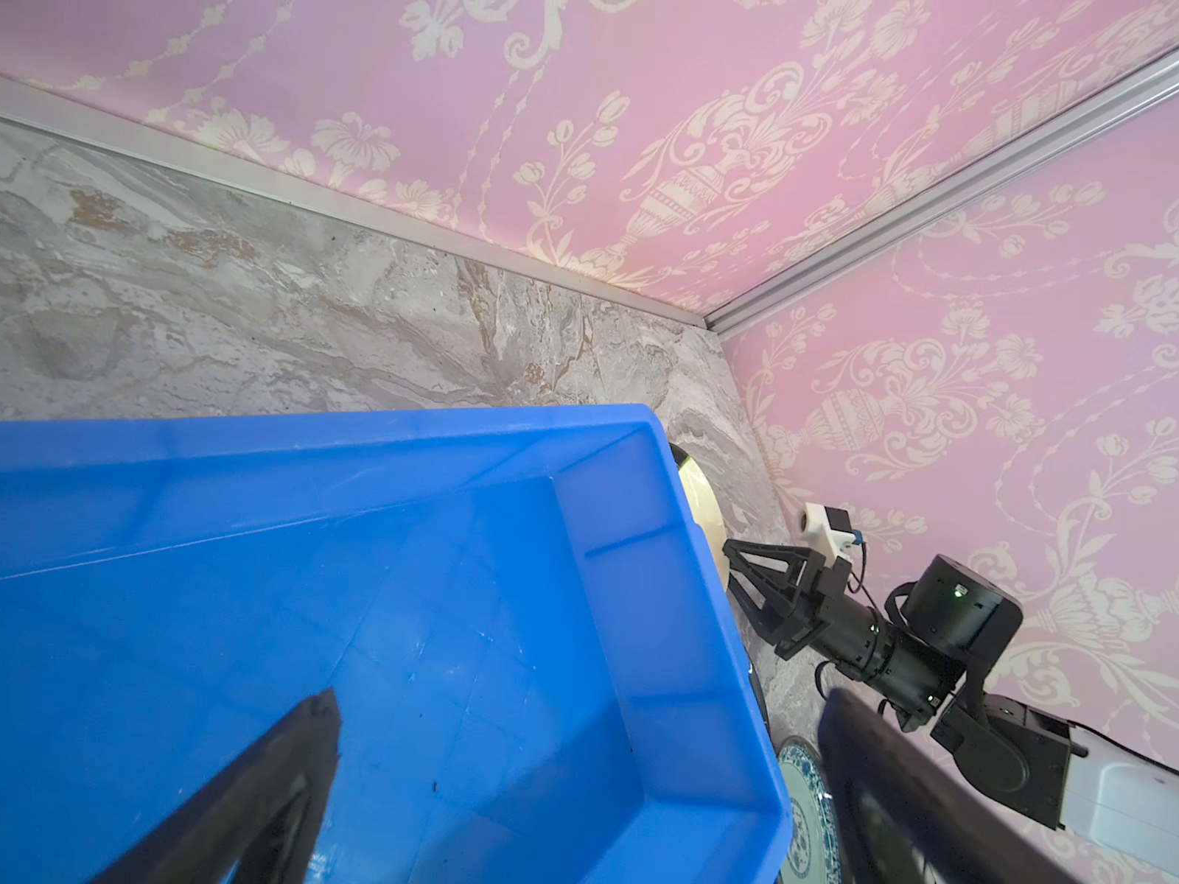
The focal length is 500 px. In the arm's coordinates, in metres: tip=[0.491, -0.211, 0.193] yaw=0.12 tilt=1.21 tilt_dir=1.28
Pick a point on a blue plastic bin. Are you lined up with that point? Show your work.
Blue plastic bin: at (135, 581)
Spot straight below the gripper: (268, 744)
Gap right in the picture ≈ -0.059 m
Gap up in the picture ≈ 0.047 m
Picture right, in the arm's axes = (cos(yaw), sin(yaw)) = (cos(0.12), sin(0.12)) = (0.993, 0.120)
Picture up, in the arm's axes = (-sin(yaw), cos(yaw)) = (-0.120, 0.993)
Move = gap right · picture right + gap up · picture up = -0.059 · (0.993, 0.120) + 0.047 · (-0.120, 0.993) = (-0.064, 0.040) m
Goal = tip + move = (0.491, -0.211) + (-0.064, 0.040) = (0.427, -0.171) m
Distance to move = √((-0.064)² + 0.040²) = 0.075 m
Lined up (within 0.02 m)? 0.075 ≥ 0.02, so no
